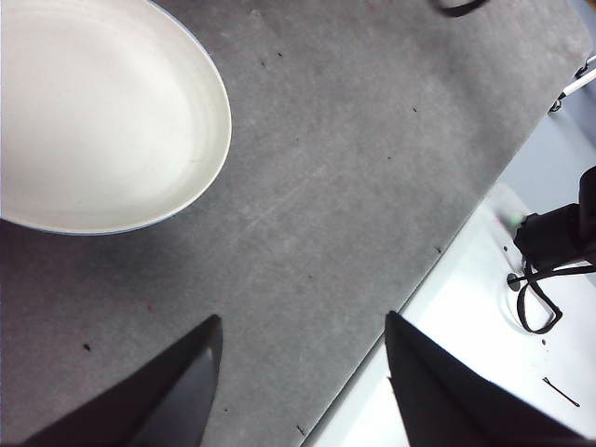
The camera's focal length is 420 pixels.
In terms of distance to the camera, between the spot at (355, 301) and the spot at (195, 247) the larger belongs to the spot at (355, 301).
The depth of the white plate at pixel (92, 112) is 0.304 meters.
From where the picture was taken, the spot at (272, 305) is about 0.329 meters away.
The distance between the lens and the spot at (261, 270) is 0.334 meters.
From the viewpoint of this photo, the spot at (223, 142) is 0.312 meters away.
By my estimate, the spot at (113, 345) is 0.272 meters from the camera.
The distance of the spot at (113, 345) from the white plate at pixel (92, 112) is about 0.163 meters.
